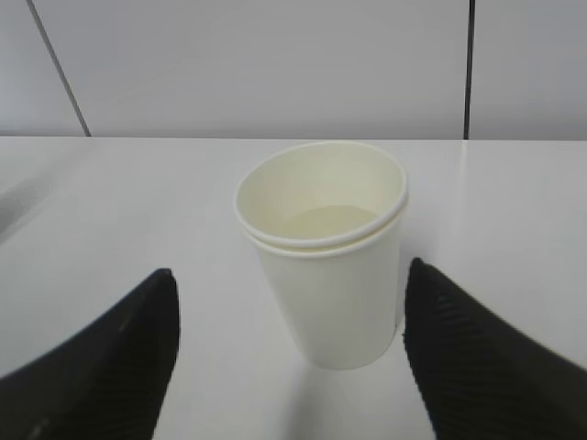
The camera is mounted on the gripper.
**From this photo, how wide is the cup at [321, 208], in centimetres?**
Approximately 5.9 centimetres.

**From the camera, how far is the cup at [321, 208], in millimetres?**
The depth is 229 millimetres.

